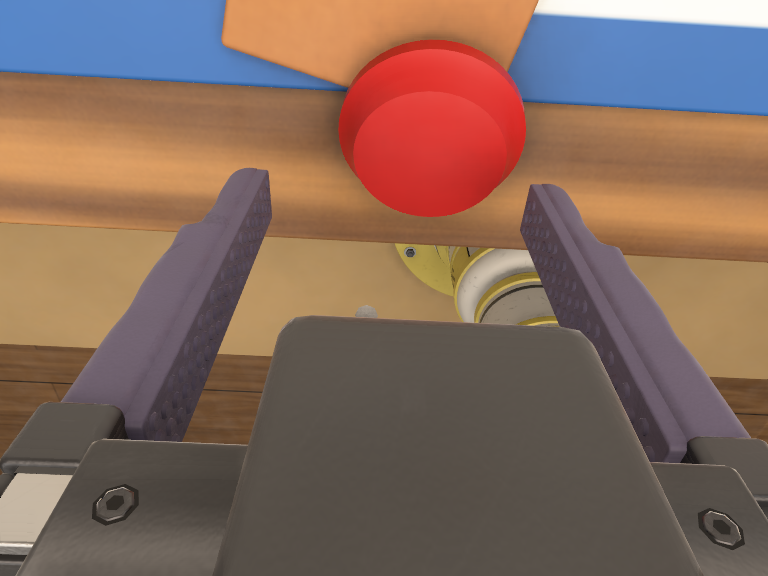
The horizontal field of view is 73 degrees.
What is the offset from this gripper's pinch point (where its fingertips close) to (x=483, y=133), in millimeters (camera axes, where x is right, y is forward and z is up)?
(27, -1, 21)

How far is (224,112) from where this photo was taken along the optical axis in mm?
196

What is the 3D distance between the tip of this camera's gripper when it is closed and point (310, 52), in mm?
59

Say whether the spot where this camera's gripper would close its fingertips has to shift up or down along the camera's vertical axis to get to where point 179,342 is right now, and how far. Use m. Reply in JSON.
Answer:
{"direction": "down", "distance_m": 0.038}

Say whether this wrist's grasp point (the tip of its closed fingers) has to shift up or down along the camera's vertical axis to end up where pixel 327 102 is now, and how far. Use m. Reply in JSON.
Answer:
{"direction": "up", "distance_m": 0.041}

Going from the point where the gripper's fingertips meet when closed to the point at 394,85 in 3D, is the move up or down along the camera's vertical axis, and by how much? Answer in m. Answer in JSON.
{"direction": "up", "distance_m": 0.035}

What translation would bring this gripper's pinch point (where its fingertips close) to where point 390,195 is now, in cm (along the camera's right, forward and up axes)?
(-0.2, 2.3, 0.6)

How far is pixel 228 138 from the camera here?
201mm

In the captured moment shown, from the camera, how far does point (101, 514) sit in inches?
2.19

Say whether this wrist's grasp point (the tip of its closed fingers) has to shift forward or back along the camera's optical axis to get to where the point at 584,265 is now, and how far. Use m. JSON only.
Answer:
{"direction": "back", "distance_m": 0.043}

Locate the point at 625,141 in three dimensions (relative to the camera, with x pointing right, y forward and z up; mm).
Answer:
(93, 200, 56)

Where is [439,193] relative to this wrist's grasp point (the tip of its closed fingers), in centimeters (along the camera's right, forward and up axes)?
(1.5, 1.7, 0.5)

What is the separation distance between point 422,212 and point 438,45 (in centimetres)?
5.8

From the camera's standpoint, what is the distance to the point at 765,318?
1254 mm

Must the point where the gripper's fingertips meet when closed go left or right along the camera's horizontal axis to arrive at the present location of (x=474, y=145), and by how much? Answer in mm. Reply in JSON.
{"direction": "right", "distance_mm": 25}

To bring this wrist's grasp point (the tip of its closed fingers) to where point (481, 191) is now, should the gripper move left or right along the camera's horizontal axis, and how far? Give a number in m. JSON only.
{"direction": "right", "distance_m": 0.030}

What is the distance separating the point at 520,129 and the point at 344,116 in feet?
0.198

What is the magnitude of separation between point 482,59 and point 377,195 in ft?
0.190

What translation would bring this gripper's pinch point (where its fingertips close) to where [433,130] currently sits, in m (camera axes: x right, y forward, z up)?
(0.011, -0.002, 0.022)

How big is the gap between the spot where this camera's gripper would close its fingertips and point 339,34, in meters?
0.058
